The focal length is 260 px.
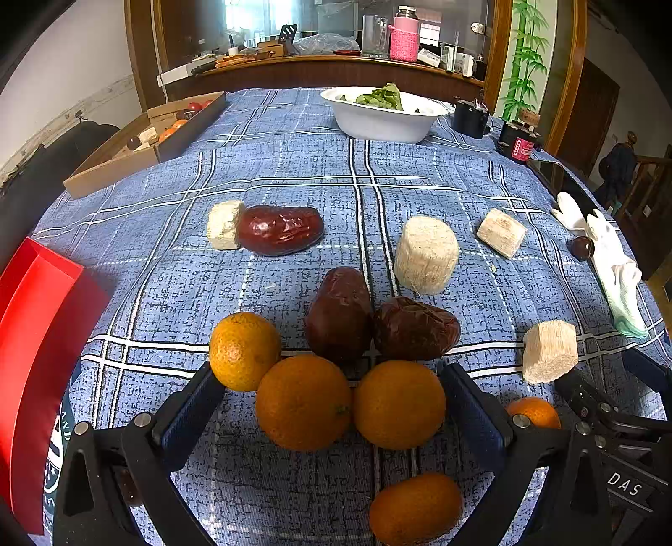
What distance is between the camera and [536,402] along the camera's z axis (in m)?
0.075

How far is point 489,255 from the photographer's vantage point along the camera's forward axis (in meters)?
0.156

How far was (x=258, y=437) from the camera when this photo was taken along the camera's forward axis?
91 mm

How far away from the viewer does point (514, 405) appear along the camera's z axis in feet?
0.269

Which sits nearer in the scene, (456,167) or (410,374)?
(410,374)

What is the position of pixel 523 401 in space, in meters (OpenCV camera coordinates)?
(0.082, 0.048, 0.080)

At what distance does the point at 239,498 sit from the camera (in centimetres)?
7.4

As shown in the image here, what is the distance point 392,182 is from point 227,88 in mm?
826

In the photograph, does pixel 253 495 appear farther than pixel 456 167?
No

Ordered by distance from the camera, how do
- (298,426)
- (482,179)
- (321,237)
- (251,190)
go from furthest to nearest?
1. (482,179)
2. (251,190)
3. (321,237)
4. (298,426)

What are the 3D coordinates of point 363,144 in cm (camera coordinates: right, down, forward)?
(3.1, -14.0, 22.0)

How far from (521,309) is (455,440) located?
92 mm

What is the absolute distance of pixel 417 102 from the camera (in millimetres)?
257

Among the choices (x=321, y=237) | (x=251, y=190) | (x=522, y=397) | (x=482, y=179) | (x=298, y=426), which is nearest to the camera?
(x=298, y=426)

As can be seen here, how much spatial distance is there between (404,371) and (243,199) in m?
0.169

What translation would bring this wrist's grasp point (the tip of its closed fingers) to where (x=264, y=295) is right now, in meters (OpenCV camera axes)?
(-0.035, -0.032, 0.003)

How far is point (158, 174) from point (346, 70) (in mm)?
602

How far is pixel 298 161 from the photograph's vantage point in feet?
0.728

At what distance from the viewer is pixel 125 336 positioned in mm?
114

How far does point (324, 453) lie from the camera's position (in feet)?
0.292

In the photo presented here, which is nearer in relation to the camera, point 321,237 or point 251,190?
point 321,237

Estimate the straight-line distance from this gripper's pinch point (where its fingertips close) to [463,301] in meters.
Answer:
0.079

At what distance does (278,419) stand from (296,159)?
0.734 feet

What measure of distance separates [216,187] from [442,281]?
0.634ft

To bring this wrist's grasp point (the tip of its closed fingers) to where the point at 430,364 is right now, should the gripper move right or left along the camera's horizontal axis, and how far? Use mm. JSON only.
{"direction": "right", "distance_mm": 46}

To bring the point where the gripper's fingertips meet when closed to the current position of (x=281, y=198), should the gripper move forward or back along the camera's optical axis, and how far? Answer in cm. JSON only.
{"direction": "forward", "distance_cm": 5.3}

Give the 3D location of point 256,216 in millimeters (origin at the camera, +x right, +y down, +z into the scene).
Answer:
(-42, -40, 135)
